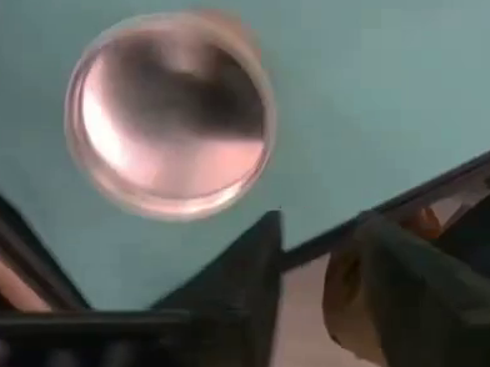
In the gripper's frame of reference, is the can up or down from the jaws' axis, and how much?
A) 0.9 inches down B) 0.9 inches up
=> B
